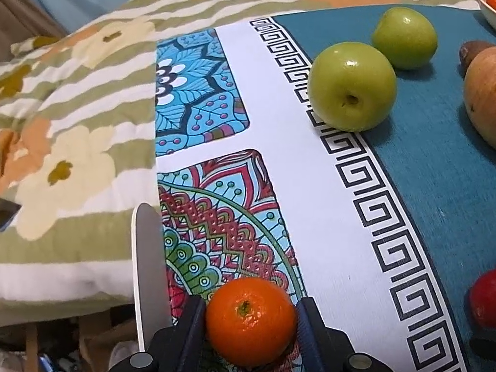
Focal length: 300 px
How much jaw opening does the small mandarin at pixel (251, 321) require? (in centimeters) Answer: about 4 cm
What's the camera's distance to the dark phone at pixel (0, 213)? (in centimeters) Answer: about 48 cm
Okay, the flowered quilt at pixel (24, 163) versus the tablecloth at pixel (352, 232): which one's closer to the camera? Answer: the tablecloth
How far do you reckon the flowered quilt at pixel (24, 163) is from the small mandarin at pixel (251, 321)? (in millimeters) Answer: about 719 mm
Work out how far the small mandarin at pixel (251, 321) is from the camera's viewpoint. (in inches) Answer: about 4 in
